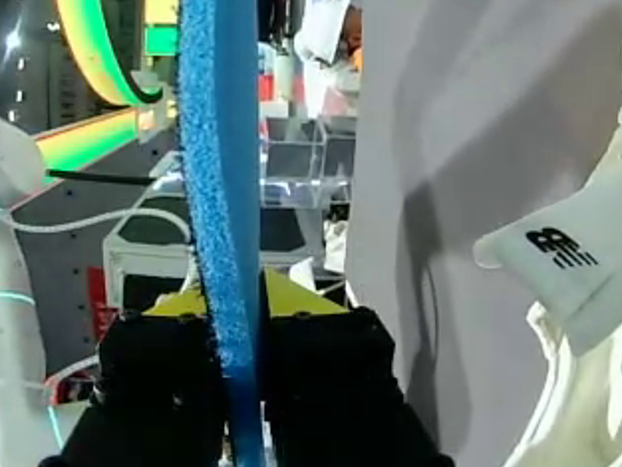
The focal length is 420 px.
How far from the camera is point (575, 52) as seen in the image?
26.2 centimetres

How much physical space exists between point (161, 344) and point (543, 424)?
1.141ft

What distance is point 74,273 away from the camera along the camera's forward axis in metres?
6.709

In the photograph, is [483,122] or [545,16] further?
[483,122]

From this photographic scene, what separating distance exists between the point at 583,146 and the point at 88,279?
772.1 cm

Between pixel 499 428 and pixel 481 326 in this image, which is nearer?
pixel 499 428

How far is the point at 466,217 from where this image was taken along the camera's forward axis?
465mm

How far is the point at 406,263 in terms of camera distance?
64.7 cm

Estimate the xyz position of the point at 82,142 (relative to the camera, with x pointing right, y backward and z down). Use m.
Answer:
(-4.239, -6.899, -1.548)

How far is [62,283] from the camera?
21.966 feet

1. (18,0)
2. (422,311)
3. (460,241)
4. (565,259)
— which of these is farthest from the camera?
(18,0)

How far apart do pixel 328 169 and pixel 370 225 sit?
64.11 inches

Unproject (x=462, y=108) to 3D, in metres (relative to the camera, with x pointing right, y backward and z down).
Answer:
(0.181, -0.460, -0.137)

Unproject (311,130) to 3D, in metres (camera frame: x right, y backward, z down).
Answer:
(0.003, -2.367, -0.589)

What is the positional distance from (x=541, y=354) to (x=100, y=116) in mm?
8243

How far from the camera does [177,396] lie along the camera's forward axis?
7.5 cm

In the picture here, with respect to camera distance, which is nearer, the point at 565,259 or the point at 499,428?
the point at 565,259

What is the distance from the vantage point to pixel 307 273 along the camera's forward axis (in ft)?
7.663

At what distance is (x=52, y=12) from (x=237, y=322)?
8100 millimetres

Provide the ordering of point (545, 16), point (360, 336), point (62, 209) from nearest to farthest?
point (360, 336)
point (545, 16)
point (62, 209)

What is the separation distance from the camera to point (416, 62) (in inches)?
22.95

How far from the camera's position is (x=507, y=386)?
363 millimetres
